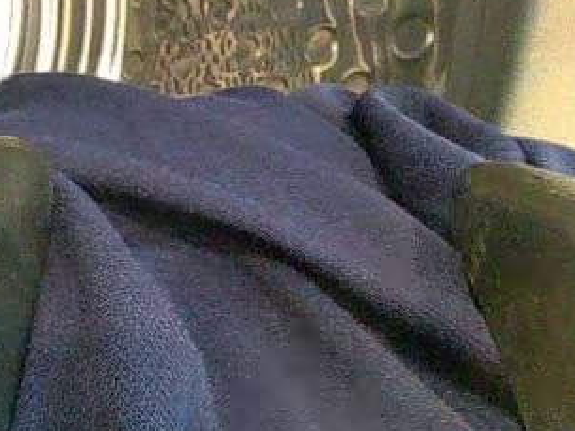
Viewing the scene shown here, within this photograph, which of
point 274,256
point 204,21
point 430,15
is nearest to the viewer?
point 274,256

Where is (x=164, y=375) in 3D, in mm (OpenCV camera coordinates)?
(-13, 17, 81)

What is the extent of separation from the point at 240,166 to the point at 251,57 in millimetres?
383

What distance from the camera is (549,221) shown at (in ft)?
0.272

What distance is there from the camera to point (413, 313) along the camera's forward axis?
99 millimetres

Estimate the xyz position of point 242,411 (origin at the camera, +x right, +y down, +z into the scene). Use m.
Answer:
(-0.005, 0.022, 0.089)

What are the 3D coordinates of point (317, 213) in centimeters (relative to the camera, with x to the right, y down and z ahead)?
(0.4, -0.1, 10.8)

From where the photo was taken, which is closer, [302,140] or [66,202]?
[66,202]

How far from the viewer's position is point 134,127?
0.411 ft

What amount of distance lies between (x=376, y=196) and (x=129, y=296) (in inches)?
1.59

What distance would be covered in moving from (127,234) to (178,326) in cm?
2.0

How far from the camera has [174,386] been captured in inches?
3.20

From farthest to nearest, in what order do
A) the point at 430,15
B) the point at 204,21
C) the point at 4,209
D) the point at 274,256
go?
the point at 204,21 → the point at 430,15 → the point at 274,256 → the point at 4,209

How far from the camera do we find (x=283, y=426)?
89 millimetres

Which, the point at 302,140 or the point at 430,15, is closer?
the point at 302,140

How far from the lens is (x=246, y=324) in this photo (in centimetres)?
9.8

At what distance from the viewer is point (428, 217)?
0.112m

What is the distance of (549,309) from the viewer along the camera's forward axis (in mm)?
82

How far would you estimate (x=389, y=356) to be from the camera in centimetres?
9.5

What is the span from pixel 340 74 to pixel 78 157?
0.331m

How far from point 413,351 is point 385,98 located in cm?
5.1

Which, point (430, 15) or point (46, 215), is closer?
point (46, 215)
